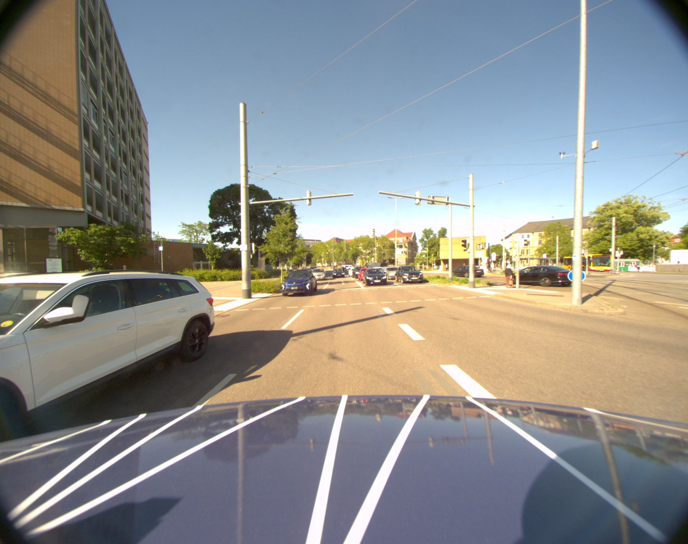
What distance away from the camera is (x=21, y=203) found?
74.3ft

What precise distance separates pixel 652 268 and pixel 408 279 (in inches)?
2145

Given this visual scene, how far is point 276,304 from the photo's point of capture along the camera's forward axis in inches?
495

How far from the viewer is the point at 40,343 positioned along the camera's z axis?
2.30m

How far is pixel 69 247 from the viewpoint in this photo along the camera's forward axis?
26939 millimetres

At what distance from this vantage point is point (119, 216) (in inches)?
1446

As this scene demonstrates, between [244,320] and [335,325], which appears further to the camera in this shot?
[244,320]

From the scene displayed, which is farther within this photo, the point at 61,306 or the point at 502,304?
the point at 502,304

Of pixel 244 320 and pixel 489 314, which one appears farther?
pixel 244 320

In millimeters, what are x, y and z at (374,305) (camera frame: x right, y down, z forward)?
(1315, 1381, 11004)

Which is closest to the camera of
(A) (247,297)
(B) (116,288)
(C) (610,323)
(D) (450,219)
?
(B) (116,288)

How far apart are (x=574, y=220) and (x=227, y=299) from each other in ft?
52.1

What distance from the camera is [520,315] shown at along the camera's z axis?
7.91m

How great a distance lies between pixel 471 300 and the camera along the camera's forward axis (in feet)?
36.9

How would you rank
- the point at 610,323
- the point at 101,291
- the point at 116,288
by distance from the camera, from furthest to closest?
1. the point at 610,323
2. the point at 116,288
3. the point at 101,291

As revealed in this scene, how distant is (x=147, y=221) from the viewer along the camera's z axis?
2218 inches

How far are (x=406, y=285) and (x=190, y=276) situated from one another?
78.1 ft

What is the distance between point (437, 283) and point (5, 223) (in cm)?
3952

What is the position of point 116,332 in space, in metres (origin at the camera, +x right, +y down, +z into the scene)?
(-2.85, 0.72, 3.01)

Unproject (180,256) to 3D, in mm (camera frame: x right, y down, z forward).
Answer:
(-22597, -2479, 33045)

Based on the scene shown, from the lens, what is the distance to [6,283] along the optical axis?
27.1 ft

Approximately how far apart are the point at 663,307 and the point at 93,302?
15218 mm

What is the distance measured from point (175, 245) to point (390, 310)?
34.2 m
